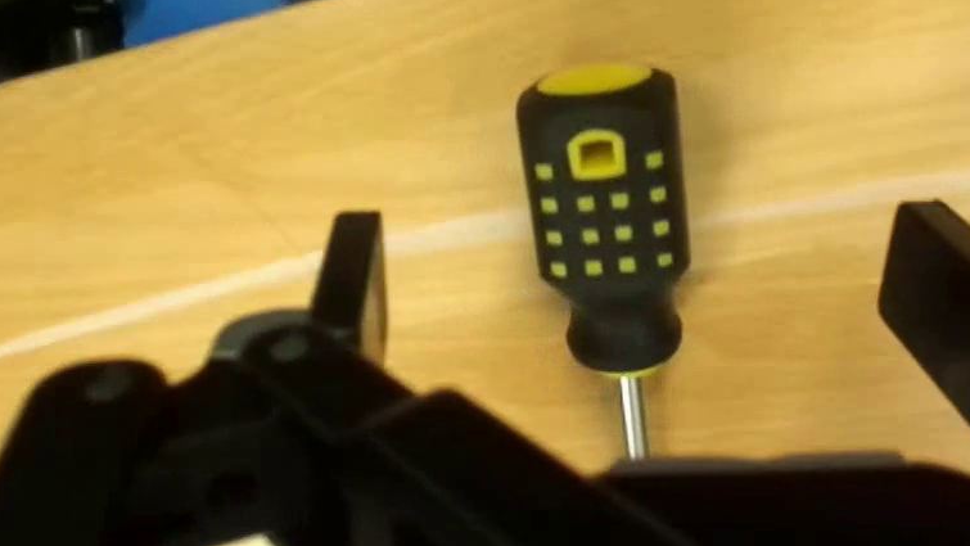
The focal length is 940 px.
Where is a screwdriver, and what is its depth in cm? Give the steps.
Pixel: (604, 213)
Opposite edges: (538, 269), (689, 255)
Size in pixels = √((689 − 538)² + (269 − 255)²) = 152 px
Actual size ≈ 3.1 cm
Depth = focal length × actual size ÷ size in pixels = 940 × 3.1 ÷ 152 = 19.2 cm
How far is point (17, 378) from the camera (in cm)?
26.4
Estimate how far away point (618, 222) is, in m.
0.186
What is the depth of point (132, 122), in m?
0.238
